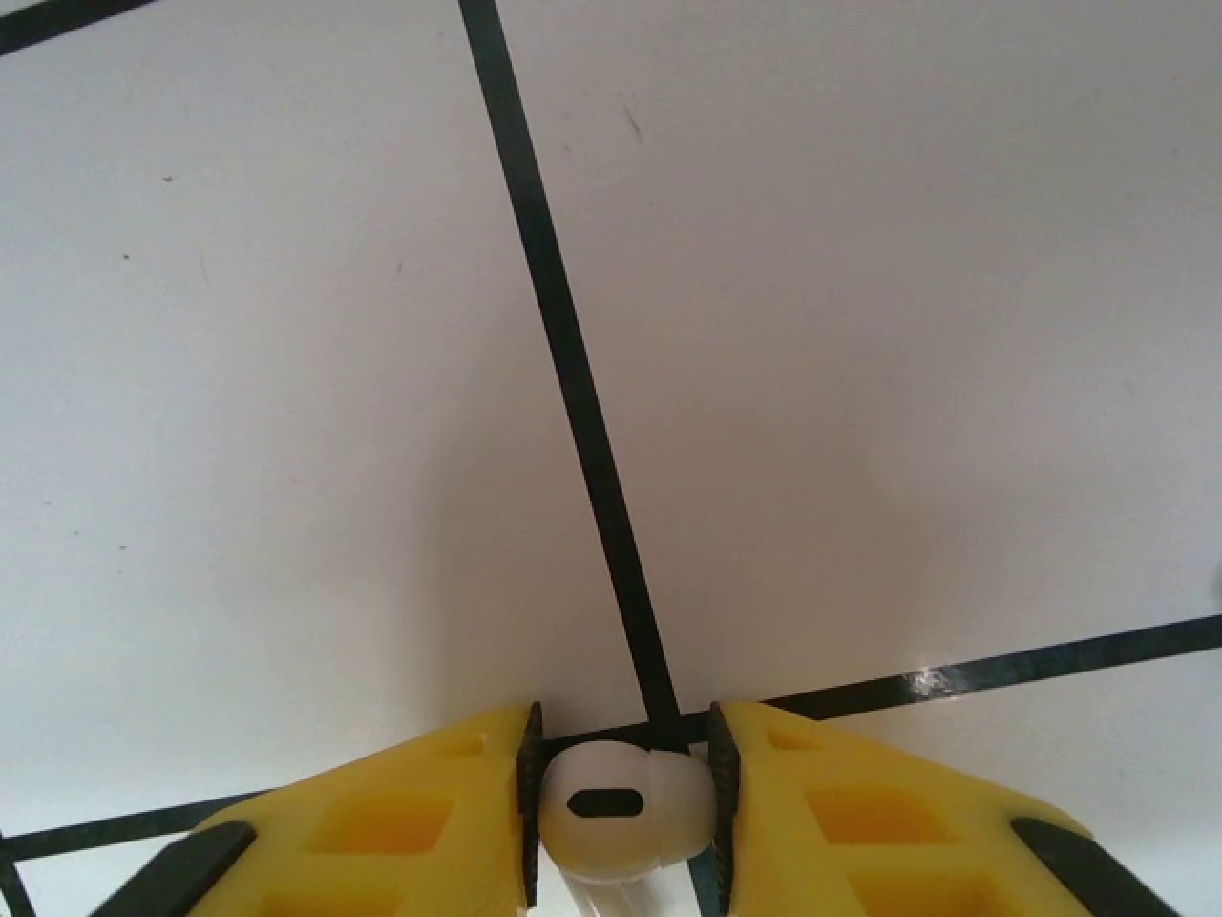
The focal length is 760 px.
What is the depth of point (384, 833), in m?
0.071
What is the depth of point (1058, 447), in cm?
8.3
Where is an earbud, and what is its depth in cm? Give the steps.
Pixel: (625, 810)
Edge pixels: (628, 746), (628, 879)
Apparent span = 879 - 746 = 133 px
Physical span ~ 1.4 cm
Depth = focal length * physical span / apparent span = 760 * 1.4 / 133 = 8.0 cm
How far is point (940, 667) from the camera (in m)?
0.088
